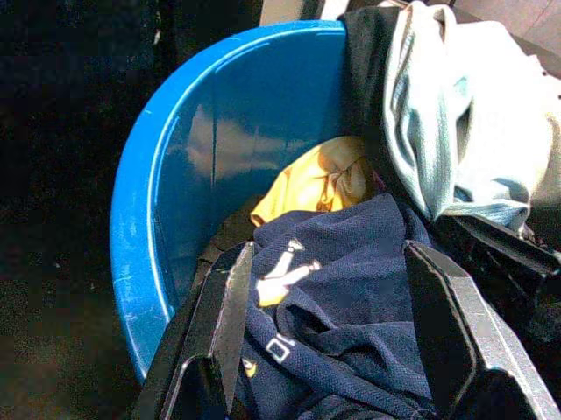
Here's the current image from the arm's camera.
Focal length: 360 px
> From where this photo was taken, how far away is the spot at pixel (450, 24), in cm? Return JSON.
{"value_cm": 22.7}
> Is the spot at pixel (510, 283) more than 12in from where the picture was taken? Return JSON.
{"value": false}
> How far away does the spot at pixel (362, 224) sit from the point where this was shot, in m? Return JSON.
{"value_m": 0.229}
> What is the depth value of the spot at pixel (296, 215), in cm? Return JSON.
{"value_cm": 25.6}
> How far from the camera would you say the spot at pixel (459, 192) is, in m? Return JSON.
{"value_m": 0.217}
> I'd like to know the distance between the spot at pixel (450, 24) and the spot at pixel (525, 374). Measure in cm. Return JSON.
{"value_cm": 22.9}
